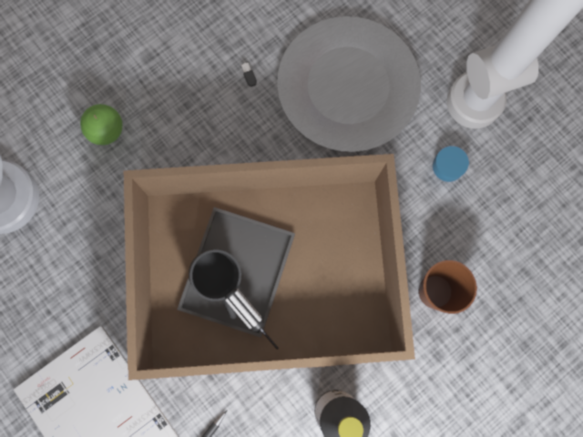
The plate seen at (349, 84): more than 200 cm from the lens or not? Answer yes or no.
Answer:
No.
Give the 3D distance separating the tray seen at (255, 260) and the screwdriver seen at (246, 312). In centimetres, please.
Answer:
Close to 12.4 cm.
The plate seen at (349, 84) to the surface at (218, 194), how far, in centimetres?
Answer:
Around 29.4 cm.
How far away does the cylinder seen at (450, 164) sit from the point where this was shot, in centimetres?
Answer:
It's about 103.7 cm away.
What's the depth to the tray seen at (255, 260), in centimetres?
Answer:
It's roughly 102.2 cm from the lens.
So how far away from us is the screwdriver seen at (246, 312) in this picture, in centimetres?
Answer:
Its depth is about 91.9 cm.
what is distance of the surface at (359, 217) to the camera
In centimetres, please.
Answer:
104.2 cm.
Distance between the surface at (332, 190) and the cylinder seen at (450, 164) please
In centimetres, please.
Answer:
19.9 cm or so.
